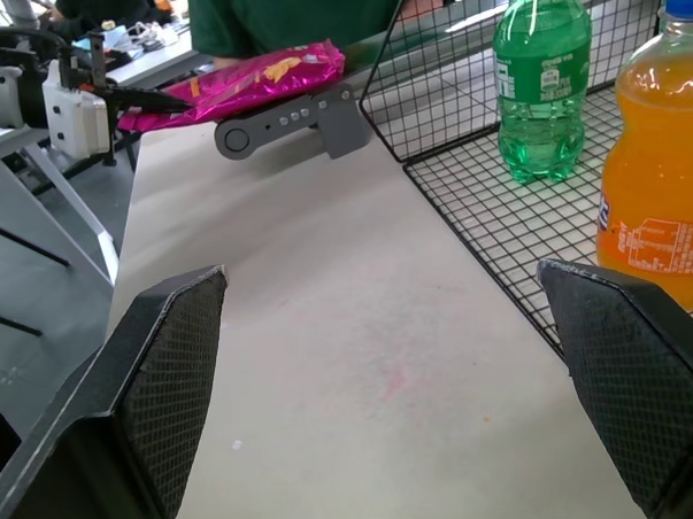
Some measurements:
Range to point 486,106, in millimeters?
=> Its depth is about 441 millimeters.
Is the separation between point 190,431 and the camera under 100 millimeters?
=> Yes
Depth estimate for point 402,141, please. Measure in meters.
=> The depth is 0.433 meters.
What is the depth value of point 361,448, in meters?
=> 0.227 meters.
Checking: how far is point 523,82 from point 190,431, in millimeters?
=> About 307 millimeters apart.
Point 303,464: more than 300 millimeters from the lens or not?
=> No
